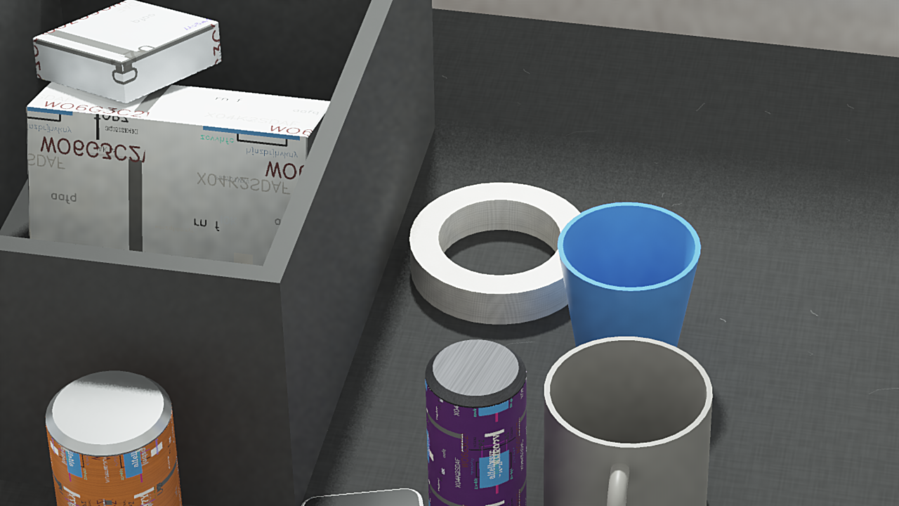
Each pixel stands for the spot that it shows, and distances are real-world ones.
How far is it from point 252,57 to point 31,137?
0.638 ft

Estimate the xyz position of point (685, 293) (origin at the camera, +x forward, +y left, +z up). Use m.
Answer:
(1.622, -0.136, -0.023)

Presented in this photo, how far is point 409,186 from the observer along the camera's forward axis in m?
1.798

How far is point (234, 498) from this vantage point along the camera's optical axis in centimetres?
157.2

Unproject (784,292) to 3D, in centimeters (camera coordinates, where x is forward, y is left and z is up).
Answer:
(172.2, -20.5, -2.4)

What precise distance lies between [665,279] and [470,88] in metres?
0.284

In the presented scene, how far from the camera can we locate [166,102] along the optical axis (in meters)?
1.712

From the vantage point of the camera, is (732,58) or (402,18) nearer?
(402,18)

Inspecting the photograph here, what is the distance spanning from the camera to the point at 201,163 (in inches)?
66.50

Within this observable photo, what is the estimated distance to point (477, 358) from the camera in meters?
1.472

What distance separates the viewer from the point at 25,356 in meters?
1.537

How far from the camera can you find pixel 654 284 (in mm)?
1678

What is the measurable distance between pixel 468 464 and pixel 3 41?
46.4 centimetres

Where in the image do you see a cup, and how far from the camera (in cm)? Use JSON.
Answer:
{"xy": [628, 261], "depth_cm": 167.7}

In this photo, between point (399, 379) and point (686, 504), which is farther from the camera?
point (399, 379)

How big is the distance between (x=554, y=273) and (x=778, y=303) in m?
0.139

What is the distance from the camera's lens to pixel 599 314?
5.307 ft
